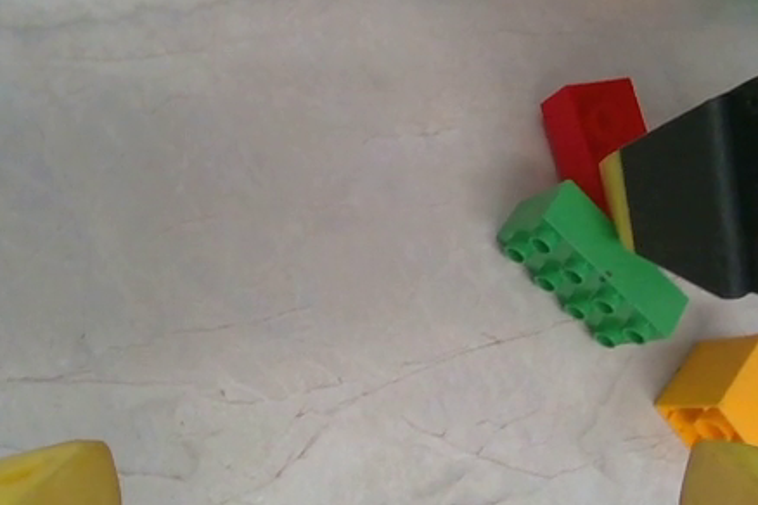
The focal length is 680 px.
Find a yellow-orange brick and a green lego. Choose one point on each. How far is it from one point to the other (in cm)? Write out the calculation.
Yellow-orange brick: at (734, 389), depth ≈ 24.2 cm
Green lego: at (556, 234), depth ≈ 23.1 cm
Gap across the image ≈ 8.7 cm
Depth gap = 24.2 - 23.1 = 1.1 cm
Straight-line distance = sqrt(gap across the image^2 + depth gap^2) = sqrt(8.7^2 + 1.1^2) = 8.8 cm
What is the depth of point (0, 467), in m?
0.081
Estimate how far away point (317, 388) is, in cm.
21.5
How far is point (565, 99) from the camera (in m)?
0.261
